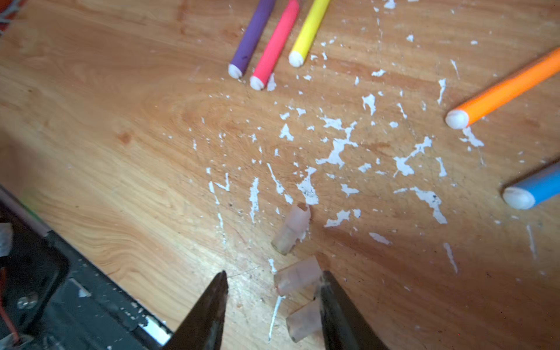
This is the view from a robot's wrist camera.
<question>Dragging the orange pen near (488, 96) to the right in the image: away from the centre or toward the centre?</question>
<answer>away from the centre</answer>
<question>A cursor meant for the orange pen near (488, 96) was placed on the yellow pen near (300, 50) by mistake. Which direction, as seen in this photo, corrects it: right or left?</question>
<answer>right</answer>
